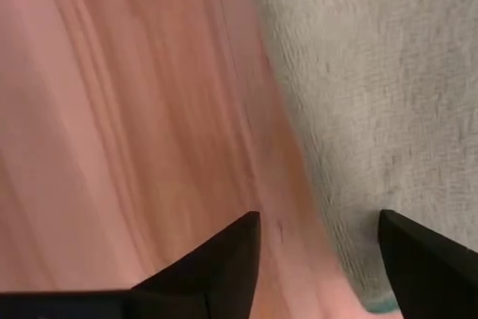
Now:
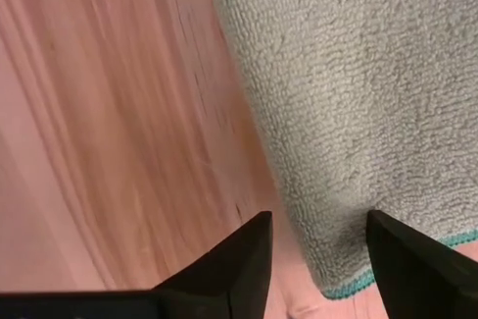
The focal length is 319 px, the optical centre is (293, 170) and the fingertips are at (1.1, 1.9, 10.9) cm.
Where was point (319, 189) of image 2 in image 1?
[355, 202]
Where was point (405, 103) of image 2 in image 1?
[446, 121]
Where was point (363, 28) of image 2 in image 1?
[403, 53]
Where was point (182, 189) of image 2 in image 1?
[227, 202]
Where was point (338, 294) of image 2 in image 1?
[381, 308]
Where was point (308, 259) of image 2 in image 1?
[346, 271]
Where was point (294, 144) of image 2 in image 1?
[329, 159]
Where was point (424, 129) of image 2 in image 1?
[468, 146]
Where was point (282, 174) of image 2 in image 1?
[319, 188]
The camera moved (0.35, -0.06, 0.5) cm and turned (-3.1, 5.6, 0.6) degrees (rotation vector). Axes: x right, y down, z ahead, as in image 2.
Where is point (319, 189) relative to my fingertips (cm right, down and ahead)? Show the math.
Match in image 1: (355, 202)
Lens distortion: small
Without the rotation = (355, 202) rotated by (3.1, -5.6, -0.6) degrees = (323, 184)
Shift in y = 184 - 189 = -5 px, too small to triangulate
Estimated depth: about 11.5 cm
Right of the camera = (x - centre x) * depth / focal length = (319 - 293) * 11.5 / 319 = 0.9 cm
Down from the camera = (y - centre y) * depth / focal length = (189 - 170) * 11.5 / 319 = 0.7 cm
Offset = (right, down, depth) - fingertips = (0.9, 0.7, 11.5) - (1.1, 1.9, 10.9) = (-0.2, -1.2, 0.6) cm
If I closed now, would that point be between the fingertips? maybe
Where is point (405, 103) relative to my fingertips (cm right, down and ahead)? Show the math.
Match in image 1: (446, 121)
Lens distortion: small
Without the rotation = (446, 121) rotated by (3.1, -5.6, -0.6) degrees = (410, 104)
Shift in x = 410 - 405 = 5 px, too small to triangulate
Estimated depth: about 10.8 cm
Right of the camera = (x - centre x) * depth / focal length = (405 - 293) * 10.8 / 319 = 3.8 cm
Down from the camera = (y - centre y) * depth / focal length = (103 - 170) * 10.8 / 319 = -2.3 cm
Offset = (right, down, depth) - fingertips = (3.8, -2.3, 10.8) - (1.1, 1.9, 10.9) = (2.7, -4.2, -0.1) cm
If I closed now, would that point be between the fingertips? no
